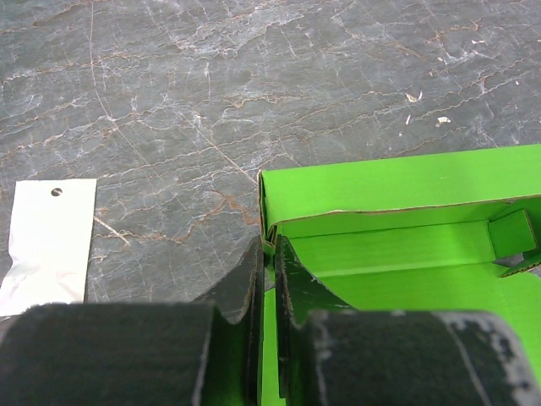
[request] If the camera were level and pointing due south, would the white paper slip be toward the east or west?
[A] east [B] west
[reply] [A]
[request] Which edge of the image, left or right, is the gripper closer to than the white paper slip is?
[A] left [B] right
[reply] [B]
